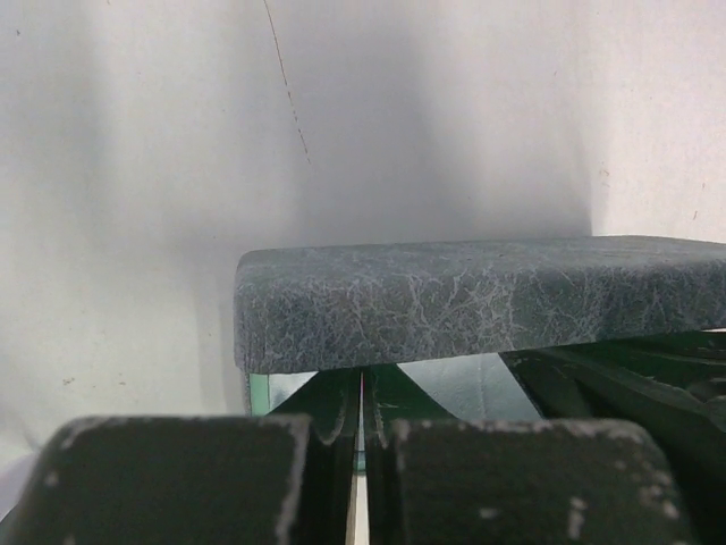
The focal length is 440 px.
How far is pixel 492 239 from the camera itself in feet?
0.602

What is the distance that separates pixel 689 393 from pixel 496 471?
8.6 cm

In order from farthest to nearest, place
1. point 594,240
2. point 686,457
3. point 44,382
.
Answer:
point 594,240 → point 44,382 → point 686,457

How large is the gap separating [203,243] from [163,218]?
0.015m

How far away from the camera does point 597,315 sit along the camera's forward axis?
3.85 inches

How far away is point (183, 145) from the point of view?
15.0cm

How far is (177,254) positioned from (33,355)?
0.055 metres

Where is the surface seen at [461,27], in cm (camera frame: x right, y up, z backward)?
(3.7, 9.8, -17.3)

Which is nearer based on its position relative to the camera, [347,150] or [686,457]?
[686,457]

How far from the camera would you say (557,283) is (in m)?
0.094

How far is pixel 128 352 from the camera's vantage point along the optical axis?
150mm

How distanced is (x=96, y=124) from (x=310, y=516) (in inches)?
5.82

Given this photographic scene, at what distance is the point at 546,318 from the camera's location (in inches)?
3.71

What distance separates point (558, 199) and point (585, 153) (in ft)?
0.079

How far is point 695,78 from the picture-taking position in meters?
0.205

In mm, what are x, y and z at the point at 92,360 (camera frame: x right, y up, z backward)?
(-92, -28, -147)

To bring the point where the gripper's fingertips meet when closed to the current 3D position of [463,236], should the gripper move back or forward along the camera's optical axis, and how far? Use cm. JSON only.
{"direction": "forward", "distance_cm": 3.0}

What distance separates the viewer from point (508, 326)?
92 millimetres

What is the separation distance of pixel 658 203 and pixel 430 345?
176 millimetres

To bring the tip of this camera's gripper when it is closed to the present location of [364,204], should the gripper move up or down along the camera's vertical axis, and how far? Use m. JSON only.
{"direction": "up", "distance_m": 0.045}

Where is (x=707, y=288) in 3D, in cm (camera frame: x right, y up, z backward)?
(8.2, -0.3, -10.6)

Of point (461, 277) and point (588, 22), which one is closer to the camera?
point (461, 277)

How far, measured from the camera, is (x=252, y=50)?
0.154m

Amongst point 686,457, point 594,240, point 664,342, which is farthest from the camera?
point 594,240

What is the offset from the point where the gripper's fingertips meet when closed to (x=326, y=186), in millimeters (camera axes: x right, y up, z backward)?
(-13, 51, -15)

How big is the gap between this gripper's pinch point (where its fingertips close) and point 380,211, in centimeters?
4.8

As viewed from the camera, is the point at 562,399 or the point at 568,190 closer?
the point at 562,399
